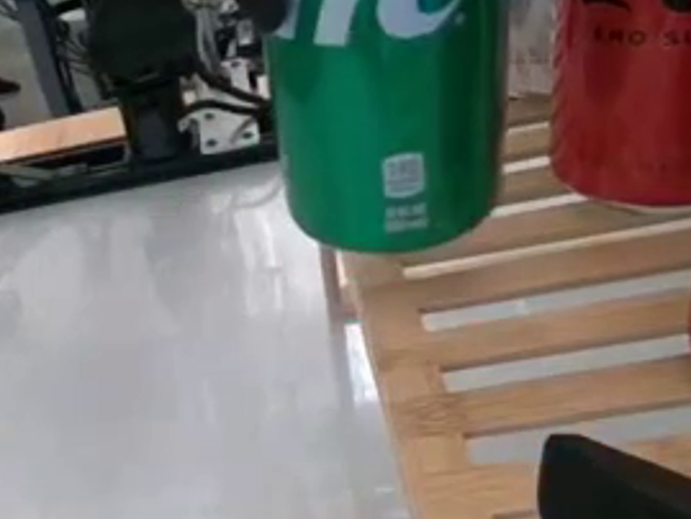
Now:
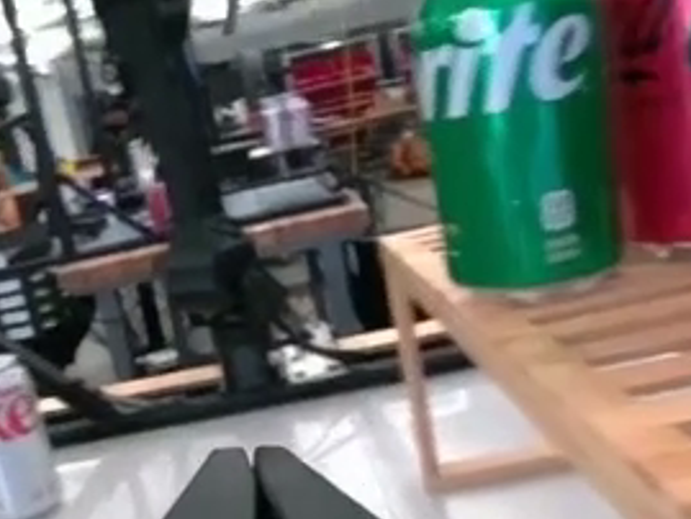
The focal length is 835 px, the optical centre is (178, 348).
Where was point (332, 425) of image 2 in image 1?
[242, 211]
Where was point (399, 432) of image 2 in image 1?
hidden
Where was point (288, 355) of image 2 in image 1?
[201, 121]
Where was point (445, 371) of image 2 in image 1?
hidden
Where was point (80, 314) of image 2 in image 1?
out of view
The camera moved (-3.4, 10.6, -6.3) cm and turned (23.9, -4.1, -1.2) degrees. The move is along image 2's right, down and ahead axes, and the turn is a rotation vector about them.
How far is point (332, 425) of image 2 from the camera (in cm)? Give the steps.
Match in image 1: (242, 211)
Lens distortion: small
With the camera's turn undone = (242, 211) rotated by (-23.9, 4.1, 1.2) degrees = (304, 568)
Disparity in y = 568 - 425 = 143 px
Pixels from centre = 568 - 348 = 220 px
Depth = (focal length · move down - pixels from centre · move ahead) / disparity = (835 · 10.6 - 220 · (-6.3)) / 143 = (8851 - (-1386)) / 143 = 10237 / 143 = 71.6 cm
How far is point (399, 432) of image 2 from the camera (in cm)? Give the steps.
Match in image 1: hidden, so can't triangulate
Depth ≈ 66.4 cm
